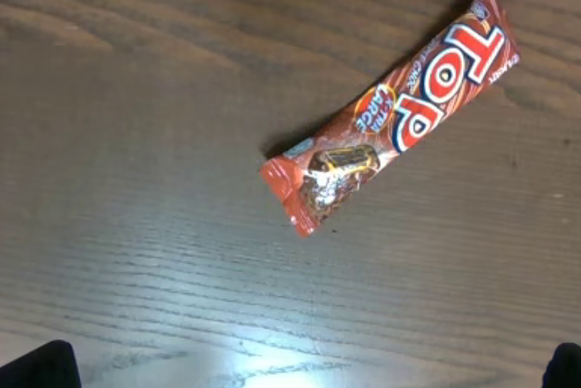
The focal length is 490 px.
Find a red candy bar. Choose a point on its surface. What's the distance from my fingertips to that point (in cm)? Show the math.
Where the fingertips would meet: pixel (304, 371), depth ≈ 9.5 cm
Red candy bar: pixel (329, 165), depth ≈ 28.1 cm
Forward = object depth − fingertip depth = 28.1 − 9.5 = 18.6 cm
Right of the fingertips ≈ 1.3 cm
Down from the fingertips ≈ -5.2 cm
Total distance = √(forward² + right² + down²) = √(18.6² + 1.3² + (-5.2)²) = 19.4 cm
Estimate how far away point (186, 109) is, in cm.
29.3
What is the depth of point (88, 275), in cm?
30.2
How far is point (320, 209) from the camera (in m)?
0.292
